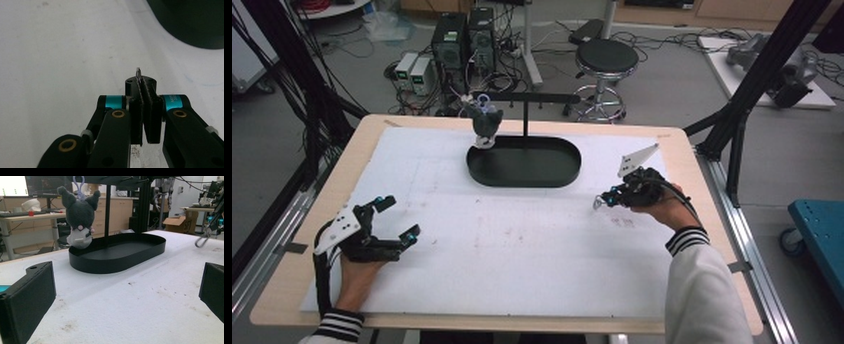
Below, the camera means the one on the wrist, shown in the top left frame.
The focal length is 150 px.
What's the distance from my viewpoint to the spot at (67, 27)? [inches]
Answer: 8.2 in.
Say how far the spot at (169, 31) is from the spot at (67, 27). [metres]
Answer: 0.136 m
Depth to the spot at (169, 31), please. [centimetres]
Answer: 19.5 cm or so.
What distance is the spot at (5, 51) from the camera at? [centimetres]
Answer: Roughly 19.9 cm.
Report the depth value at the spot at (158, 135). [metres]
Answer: Roughly 0.081 m.
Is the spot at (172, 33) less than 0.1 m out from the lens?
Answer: no
